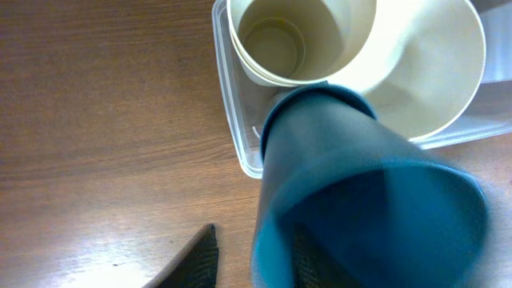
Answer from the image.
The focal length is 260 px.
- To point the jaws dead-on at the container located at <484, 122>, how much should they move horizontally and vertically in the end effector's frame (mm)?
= 257 right; 33 down
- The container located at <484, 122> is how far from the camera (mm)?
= 290
